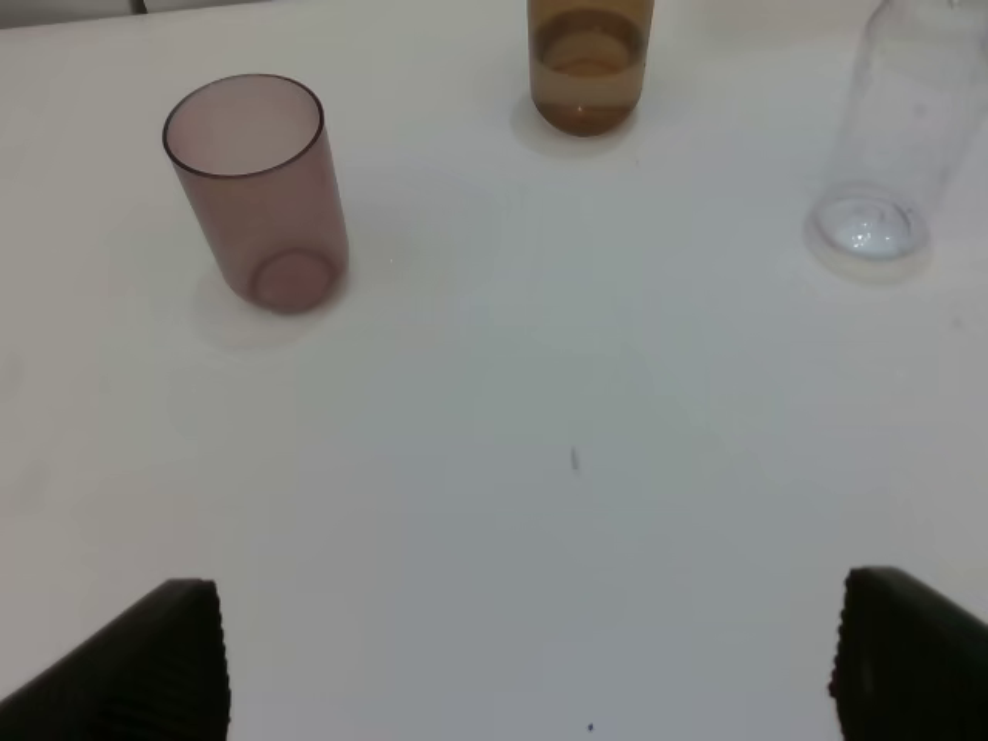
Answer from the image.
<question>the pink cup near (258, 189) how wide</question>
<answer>It measures about 6.0 centimeters.</answer>
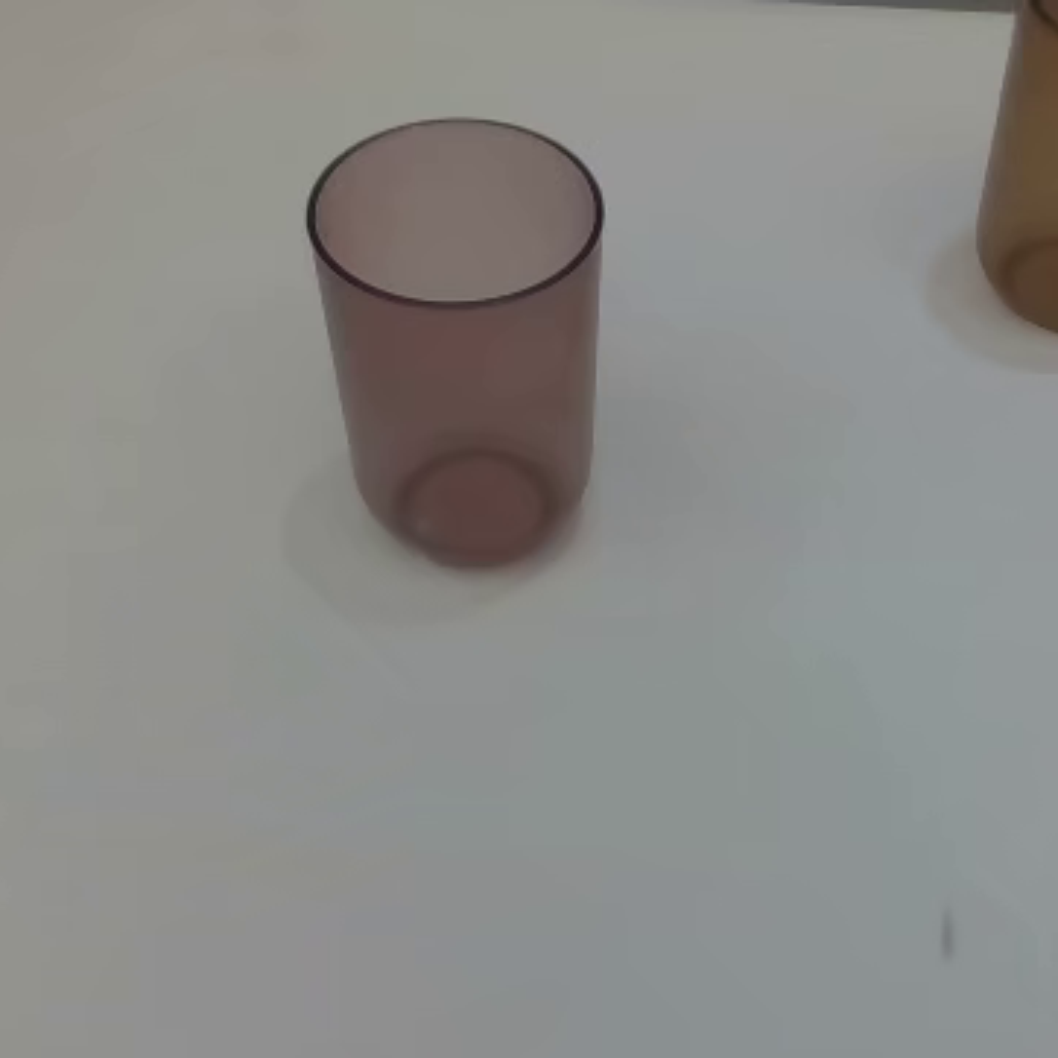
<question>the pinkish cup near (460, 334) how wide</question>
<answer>It measures about 6.0 centimeters.</answer>
